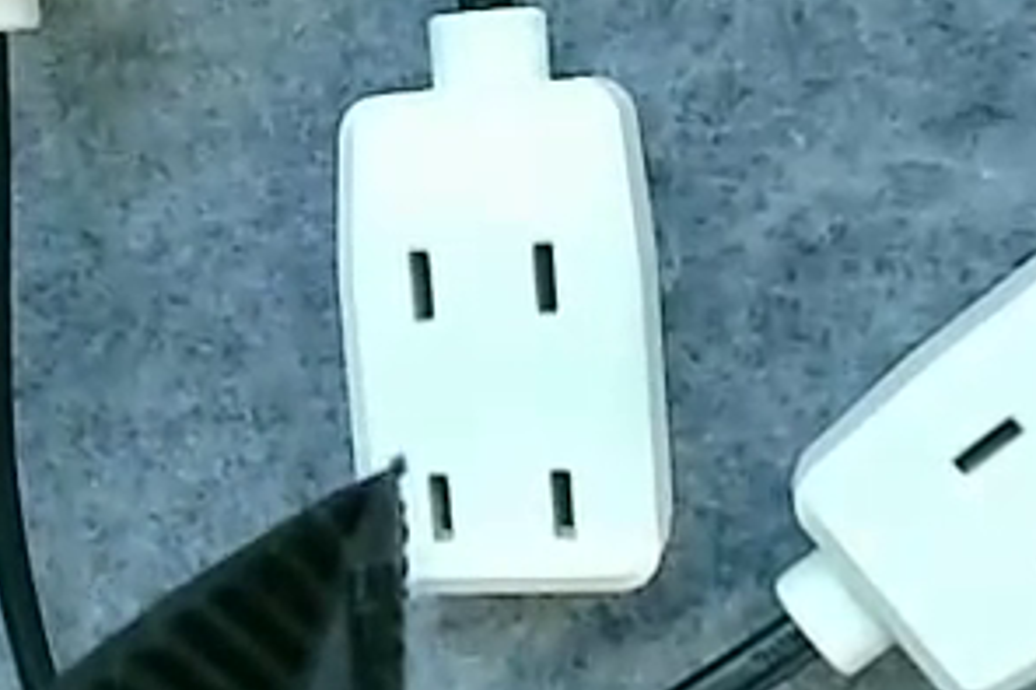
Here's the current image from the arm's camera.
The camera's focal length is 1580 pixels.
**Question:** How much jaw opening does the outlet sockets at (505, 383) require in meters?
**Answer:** Approximately 0.033 m

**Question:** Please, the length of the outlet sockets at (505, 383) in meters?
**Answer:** Approximately 0.061 m

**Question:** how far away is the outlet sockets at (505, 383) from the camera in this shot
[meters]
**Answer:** Approximately 0.163 m

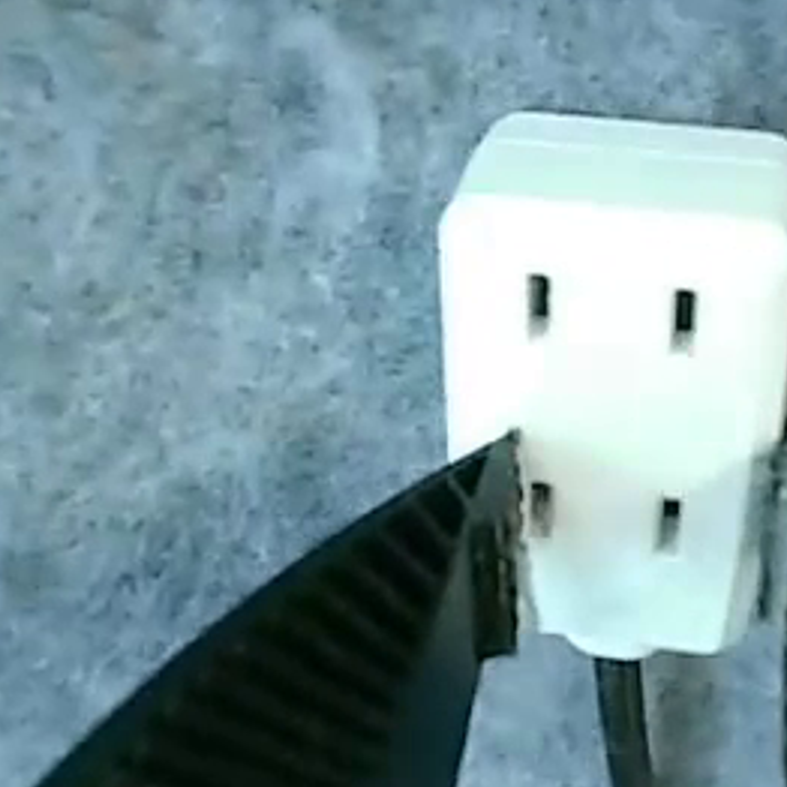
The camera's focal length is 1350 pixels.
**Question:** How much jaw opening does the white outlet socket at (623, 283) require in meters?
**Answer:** Approximately 0.034 m

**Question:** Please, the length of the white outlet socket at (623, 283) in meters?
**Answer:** Approximately 0.059 m

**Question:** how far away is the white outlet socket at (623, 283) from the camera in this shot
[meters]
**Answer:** Approximately 0.132 m

